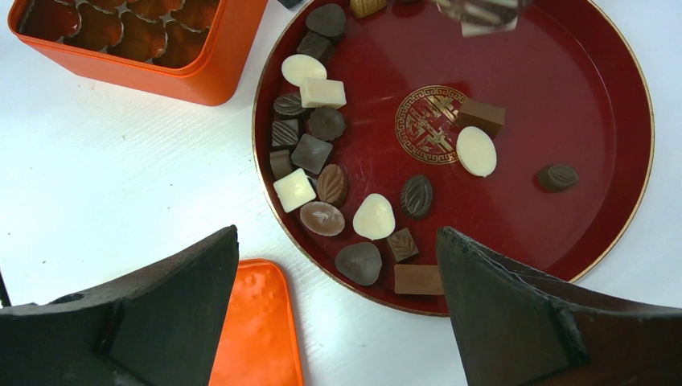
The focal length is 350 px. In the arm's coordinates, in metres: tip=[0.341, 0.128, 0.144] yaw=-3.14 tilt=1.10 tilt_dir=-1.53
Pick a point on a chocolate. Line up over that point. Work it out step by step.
Chocolate: at (359, 257)
Spot straight below the gripper: (348, 247)
Error right in the picture: about 0.008 m
Error up in the picture: about -0.007 m
Picture right, in the arm's axes = (cos(yaw), sin(yaw)) = (cos(-3.14), sin(-3.14)) = (-1.000, -0.002)
Picture up, in the arm's axes = (-sin(yaw), cos(yaw)) = (0.002, -1.000)
Move = error right * picture right + error up * picture up = 0.008 * (-1.000, -0.002) + (-0.007) * (0.002, -1.000) = (-0.008, 0.007) m
Target = tip + move = (0.341, 0.128) + (-0.008, 0.007) = (0.333, 0.135) m
Distance to move = sqrt((-0.008)^2 + 0.007^2) = 0.011 m
Lined up already (within 0.02 m)? 0.011 < 0.02, so yes
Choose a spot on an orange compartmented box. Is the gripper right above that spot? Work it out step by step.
Orange compartmented box: at (93, 23)
Spot straight below the gripper: (348, 247)
Error right in the picture: about -0.224 m
Error up in the picture: about 0.194 m
Picture right, in the arm's axes = (cos(yaw), sin(yaw)) = (cos(-3.14), sin(-3.14)) = (-1.000, -0.002)
Picture up, in the arm's axes = (-sin(yaw), cos(yaw)) = (0.002, -1.000)
Move = error right * picture right + error up * picture up = -0.224 * (-1.000, -0.002) + 0.194 * (0.002, -1.000) = (0.224, -0.194) m
Target = tip + move = (0.341, 0.128) + (0.224, -0.194) = (0.565, -0.066) m
Distance to move = sqrt(0.224^2 + (-0.194)^2) = 0.296 m
Lined up (within 0.02 m)? 0.296 >= 0.02, so no
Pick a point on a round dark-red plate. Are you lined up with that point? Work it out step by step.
Round dark-red plate: at (555, 71)
Spot straight below the gripper: (348, 247)
Error right in the picture: about 0.173 m
Error up in the picture: about 0.147 m
Picture right, in the arm's axes = (cos(yaw), sin(yaw)) = (cos(-3.14), sin(-3.14)) = (-1.000, -0.002)
Picture up, in the arm's axes = (-sin(yaw), cos(yaw)) = (0.002, -1.000)
Move = error right * picture right + error up * picture up = 0.173 * (-1.000, -0.002) + 0.147 * (0.002, -1.000) = (-0.173, -0.147) m
Target = tip + move = (0.341, 0.128) + (-0.173, -0.147) = (0.168, -0.019) m
Distance to move = sqrt((-0.173)^2 + (-0.147)^2) = 0.227 m
Lined up (within 0.02 m)? 0.227 >= 0.02, so no
